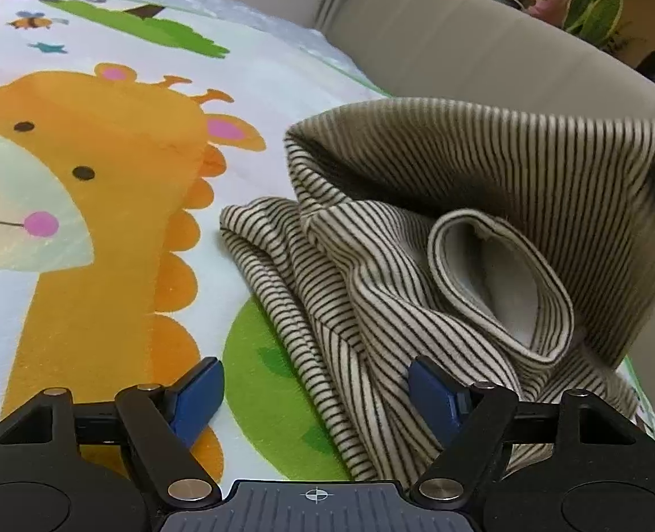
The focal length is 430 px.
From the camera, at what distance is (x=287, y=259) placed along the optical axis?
0.652ft

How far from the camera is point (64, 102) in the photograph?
0.802ft

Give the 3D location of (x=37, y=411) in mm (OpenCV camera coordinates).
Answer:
(-65, 33, 76)

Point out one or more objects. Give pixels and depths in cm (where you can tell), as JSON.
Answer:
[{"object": "beige black-striped knit garment", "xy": [428, 251]}, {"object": "giraffe-printed play mat", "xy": [46, 206], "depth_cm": 17.7}]

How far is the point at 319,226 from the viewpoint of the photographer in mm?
162

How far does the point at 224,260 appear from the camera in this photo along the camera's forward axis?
21.9cm

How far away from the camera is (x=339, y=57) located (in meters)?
1.013

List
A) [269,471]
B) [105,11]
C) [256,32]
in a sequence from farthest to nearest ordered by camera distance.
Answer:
[256,32], [105,11], [269,471]

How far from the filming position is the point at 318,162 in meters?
0.175

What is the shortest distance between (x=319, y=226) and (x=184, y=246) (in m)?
0.086

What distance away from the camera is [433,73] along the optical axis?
852 mm

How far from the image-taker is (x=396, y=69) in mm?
959

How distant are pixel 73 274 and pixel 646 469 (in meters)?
0.201

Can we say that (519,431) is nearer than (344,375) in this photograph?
Yes

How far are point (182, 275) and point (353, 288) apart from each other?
0.090 metres

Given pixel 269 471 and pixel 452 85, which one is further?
pixel 452 85

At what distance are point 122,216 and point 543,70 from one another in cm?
71.8

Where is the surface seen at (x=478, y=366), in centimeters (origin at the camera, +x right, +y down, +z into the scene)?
(4.9, 3.3, 13.0)
